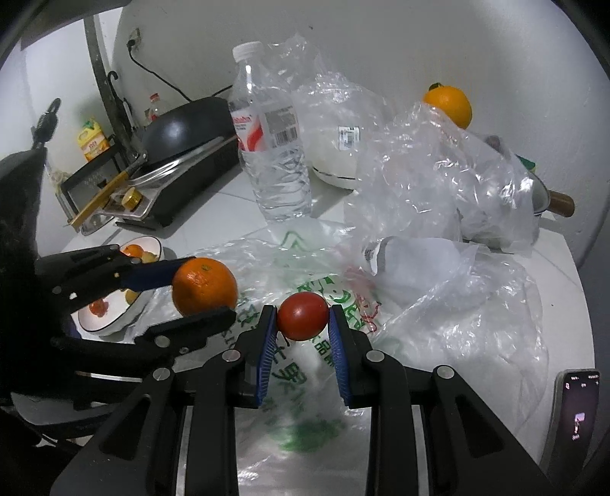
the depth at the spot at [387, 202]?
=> 16.0 cm
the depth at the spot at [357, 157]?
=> 29.1 cm
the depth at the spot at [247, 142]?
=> 22.2 cm
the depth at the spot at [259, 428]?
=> 13.2 cm
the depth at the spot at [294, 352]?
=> 17.7 cm
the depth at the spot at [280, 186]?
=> 25.3 cm
